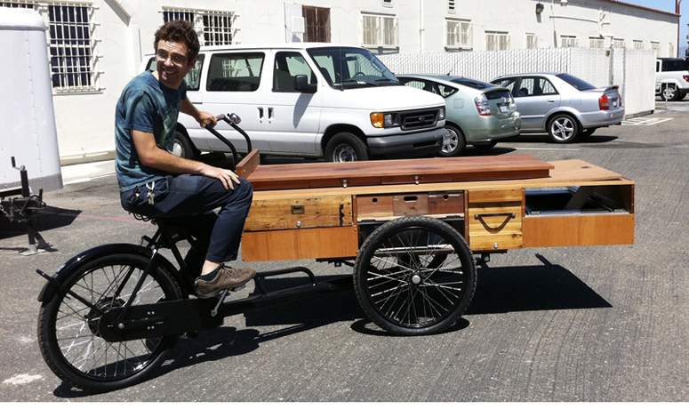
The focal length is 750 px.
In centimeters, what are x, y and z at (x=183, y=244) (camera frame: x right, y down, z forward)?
(-102, 26, 475)

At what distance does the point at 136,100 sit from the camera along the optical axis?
3.84 meters

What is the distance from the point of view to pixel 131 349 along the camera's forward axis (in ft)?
14.8

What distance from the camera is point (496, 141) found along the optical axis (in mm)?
14430

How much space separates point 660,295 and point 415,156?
22.1ft

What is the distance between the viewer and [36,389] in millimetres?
4039

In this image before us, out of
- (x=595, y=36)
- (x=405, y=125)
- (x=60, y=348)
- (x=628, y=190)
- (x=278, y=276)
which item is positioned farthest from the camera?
(x=595, y=36)

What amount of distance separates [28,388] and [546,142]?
1415cm

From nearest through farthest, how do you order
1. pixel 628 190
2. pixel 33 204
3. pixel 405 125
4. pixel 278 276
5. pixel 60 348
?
pixel 60 348 → pixel 628 190 → pixel 278 276 → pixel 33 204 → pixel 405 125

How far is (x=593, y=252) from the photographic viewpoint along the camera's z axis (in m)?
6.66

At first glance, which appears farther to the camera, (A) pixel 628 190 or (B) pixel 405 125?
(B) pixel 405 125

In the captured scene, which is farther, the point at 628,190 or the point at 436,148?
the point at 436,148

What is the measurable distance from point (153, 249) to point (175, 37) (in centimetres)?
114

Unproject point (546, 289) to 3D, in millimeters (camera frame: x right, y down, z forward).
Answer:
(1500, 631, 5570)

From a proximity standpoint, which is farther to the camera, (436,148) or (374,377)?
(436,148)

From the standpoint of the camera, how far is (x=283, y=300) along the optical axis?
446 centimetres

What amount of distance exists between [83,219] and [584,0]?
31.4m

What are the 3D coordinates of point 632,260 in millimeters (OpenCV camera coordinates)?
(2438, 478, 6344)

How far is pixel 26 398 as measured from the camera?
3.92m

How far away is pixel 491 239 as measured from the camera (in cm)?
457

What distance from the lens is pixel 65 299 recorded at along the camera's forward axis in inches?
155

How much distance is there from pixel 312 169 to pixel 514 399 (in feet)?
7.39

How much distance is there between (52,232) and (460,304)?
18.2ft
